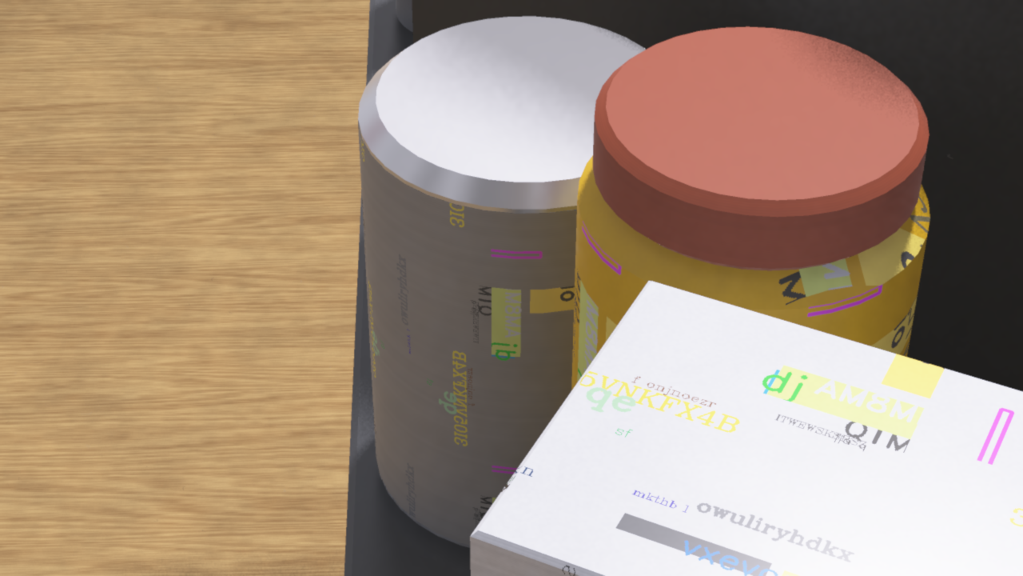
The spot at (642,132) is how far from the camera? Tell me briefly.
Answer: Its depth is about 0.35 m.
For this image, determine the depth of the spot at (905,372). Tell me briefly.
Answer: It's 0.29 m away.
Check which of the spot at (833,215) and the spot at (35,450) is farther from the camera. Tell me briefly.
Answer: The spot at (35,450), I'd say.
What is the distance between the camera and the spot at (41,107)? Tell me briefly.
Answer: 2.12 m from the camera.
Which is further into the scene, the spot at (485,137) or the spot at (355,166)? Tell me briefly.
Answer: The spot at (355,166), it's more distant.
